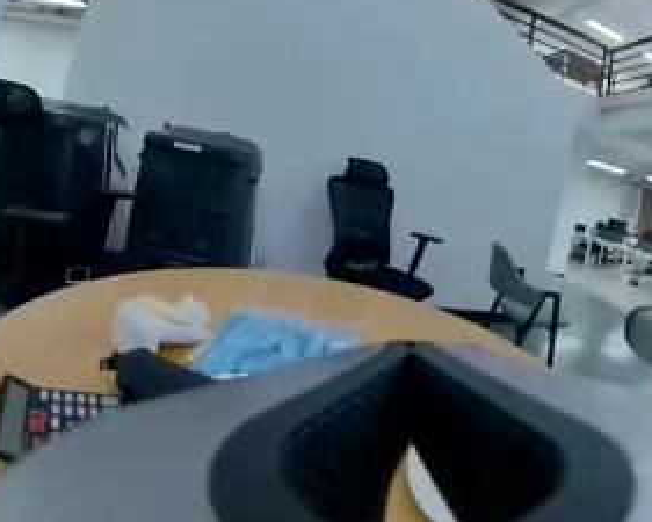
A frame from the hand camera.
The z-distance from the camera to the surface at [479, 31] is 213.2 centimeters.
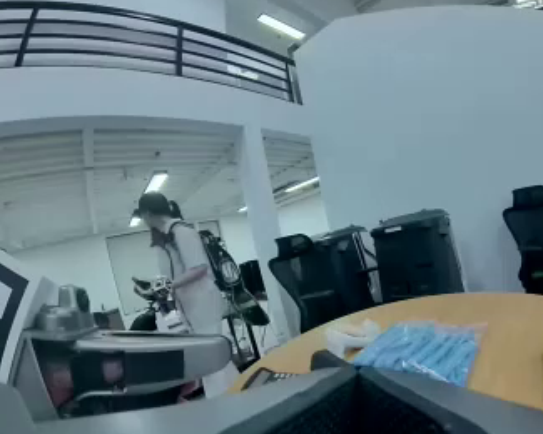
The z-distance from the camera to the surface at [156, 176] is 323.7 centimeters.
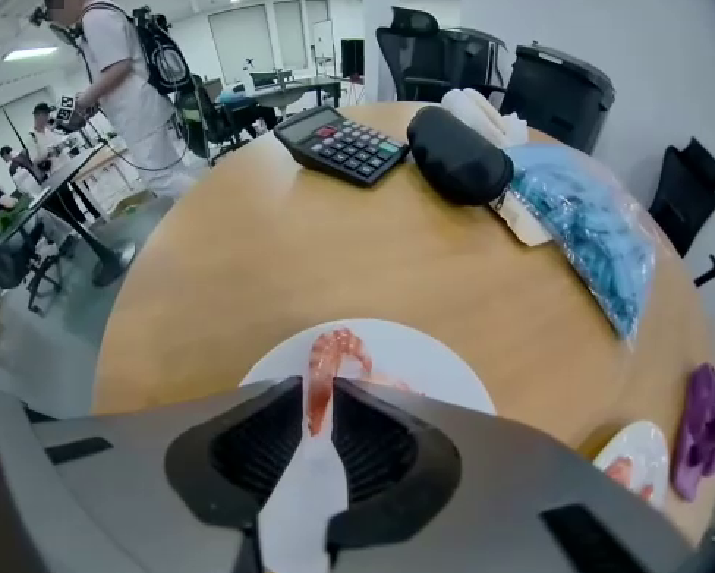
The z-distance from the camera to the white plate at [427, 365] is 12.7 centimeters.
